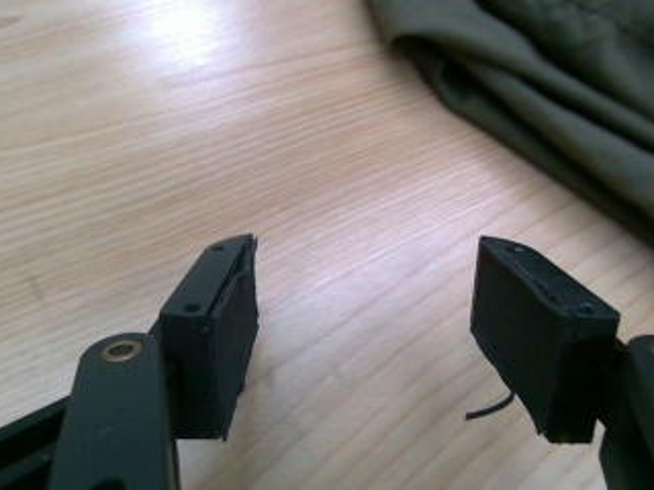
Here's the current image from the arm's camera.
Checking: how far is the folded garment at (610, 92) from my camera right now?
Approximately 0.151m.

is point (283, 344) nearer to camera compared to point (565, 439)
No.

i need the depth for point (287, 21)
Approximately 0.180m.

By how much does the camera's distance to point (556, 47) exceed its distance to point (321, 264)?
Approximately 0.028m.

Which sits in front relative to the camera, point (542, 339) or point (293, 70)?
Point (542, 339).

